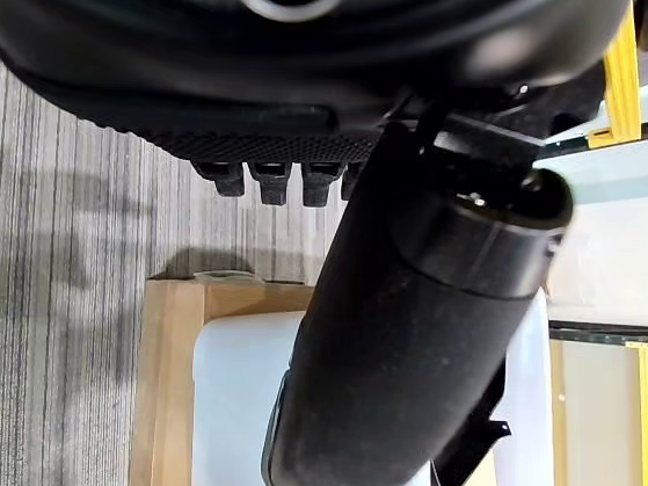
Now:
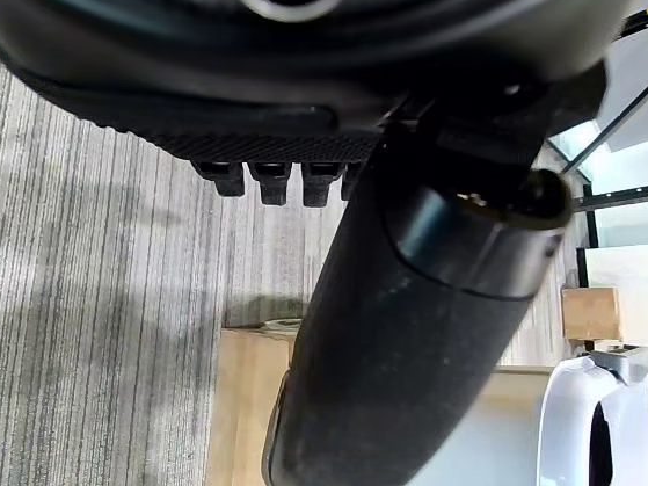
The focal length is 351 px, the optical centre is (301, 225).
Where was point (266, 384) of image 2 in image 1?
[188, 329]
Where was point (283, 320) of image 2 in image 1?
[212, 272]
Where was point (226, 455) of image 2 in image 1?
[151, 401]
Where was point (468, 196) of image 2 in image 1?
on the gripper
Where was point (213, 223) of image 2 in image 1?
[133, 169]
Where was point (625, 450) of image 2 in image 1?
[529, 375]
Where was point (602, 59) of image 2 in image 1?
on the gripper
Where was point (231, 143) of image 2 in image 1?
on the gripper
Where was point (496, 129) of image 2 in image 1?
on the gripper
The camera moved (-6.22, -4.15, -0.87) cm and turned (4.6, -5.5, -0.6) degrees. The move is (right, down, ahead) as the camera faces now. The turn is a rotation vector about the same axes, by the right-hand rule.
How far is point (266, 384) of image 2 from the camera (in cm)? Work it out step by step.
Same point in image 1: (188, 329)
Lens distortion: small
Without the rotation = (188, 329) rotated by (-4.6, 5.5, 0.6) degrees = (220, 356)
Disparity in x = 220 − 266 = -46 px
Pixels from centre = 220 − 301 = -81 px
Depth = (focal length × move right − pixels from centre × move ahead) / disparity = (351 × (-6.22) − (-81) × (-0.87)) / (-46) = (-2183.22 − 70.47) / (-46) = -2253.69 / (-46) = 49.0 cm
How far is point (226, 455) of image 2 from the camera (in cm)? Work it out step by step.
Same point in image 1: (151, 401)
Lens distortion: small
Without the rotation = (151, 401) rotated by (-4.6, 5.5, 0.6) degrees = (182, 429)
Disparity in x = 182 − 226 = -44 px
Pixels from centre = 182 − 301 = -119 px
Depth = (focal length × move right − pixels from centre × move ahead) / disparity = (351 × (-6.22) − (-119) × (-0.87)) / (-44) = (-2183.22 − 103.53) / (-44) = -2286.75 / (-44) = 52.0 cm
